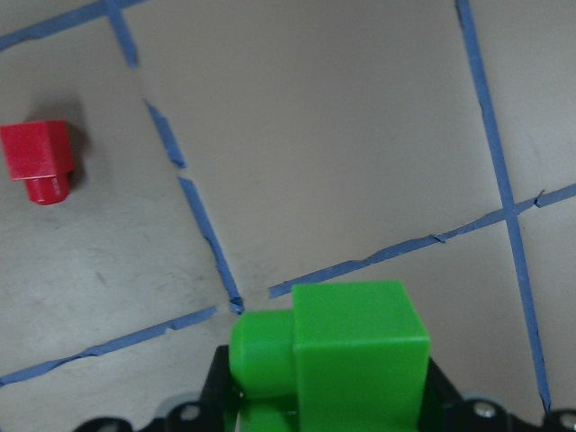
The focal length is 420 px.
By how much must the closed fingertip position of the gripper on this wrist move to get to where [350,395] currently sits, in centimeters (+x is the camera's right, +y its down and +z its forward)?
(0.6, -0.6, -4.0)

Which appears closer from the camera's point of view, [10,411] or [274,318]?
[274,318]

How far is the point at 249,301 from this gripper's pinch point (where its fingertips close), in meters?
0.20

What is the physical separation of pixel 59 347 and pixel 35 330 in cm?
2.4

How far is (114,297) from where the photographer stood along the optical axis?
0.34 m

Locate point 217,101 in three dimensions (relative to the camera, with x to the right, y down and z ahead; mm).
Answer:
(-54, -85, 310)

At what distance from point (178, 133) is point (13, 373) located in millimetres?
250

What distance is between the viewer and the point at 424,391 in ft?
0.42

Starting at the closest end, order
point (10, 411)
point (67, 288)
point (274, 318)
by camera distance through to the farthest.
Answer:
point (274, 318) → point (67, 288) → point (10, 411)

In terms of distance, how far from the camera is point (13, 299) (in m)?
0.34

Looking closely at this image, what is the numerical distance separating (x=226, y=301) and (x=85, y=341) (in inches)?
4.81

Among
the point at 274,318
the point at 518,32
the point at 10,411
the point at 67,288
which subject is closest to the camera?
the point at 274,318

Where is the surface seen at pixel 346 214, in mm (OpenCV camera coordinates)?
(46, -1, 338)

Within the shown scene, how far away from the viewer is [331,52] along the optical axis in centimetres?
30.7

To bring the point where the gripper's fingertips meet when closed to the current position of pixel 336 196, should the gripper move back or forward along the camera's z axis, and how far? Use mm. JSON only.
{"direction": "forward", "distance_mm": 174}

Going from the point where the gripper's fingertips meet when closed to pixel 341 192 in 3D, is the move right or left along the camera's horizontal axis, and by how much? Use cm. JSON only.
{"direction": "right", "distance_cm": 2.9}

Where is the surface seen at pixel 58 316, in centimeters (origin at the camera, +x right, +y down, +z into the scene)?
(-18.9, 8.2, 34.2)

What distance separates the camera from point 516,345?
1.242 ft

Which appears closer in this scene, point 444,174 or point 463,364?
point 444,174

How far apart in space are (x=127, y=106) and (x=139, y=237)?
0.10 m

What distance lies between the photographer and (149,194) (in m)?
0.32

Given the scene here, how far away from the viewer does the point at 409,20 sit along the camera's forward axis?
30.5 cm

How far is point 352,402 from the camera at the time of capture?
0.397ft

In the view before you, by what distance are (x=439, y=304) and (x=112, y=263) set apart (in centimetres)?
27.6

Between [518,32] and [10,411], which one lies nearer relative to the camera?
[518,32]

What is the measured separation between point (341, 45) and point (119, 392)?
0.34m

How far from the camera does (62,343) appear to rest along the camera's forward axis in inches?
13.70
